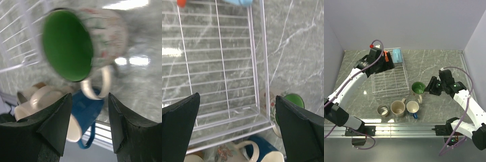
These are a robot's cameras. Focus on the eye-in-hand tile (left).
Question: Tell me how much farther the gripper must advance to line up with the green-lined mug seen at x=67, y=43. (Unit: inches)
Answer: ~5.1in

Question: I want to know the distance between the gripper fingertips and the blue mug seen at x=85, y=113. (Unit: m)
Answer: ~0.116m

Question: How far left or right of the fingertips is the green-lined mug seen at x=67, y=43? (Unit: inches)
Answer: left 1.8in

